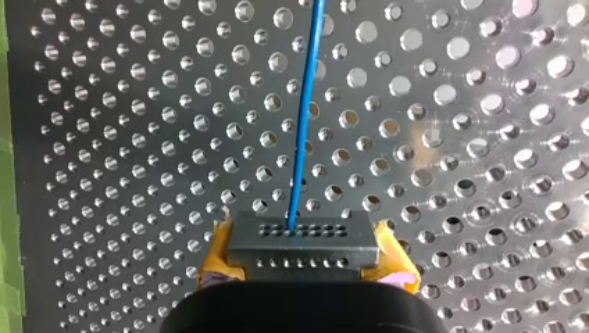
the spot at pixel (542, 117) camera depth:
0.178 meters
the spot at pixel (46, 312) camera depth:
0.331 meters
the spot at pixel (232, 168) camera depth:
0.237 meters
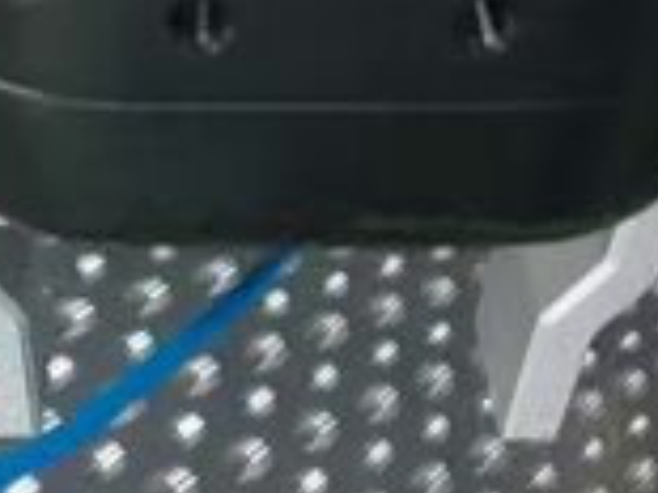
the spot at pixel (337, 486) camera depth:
0.258 meters
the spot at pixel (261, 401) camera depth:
0.264 meters
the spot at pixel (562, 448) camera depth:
0.302 meters
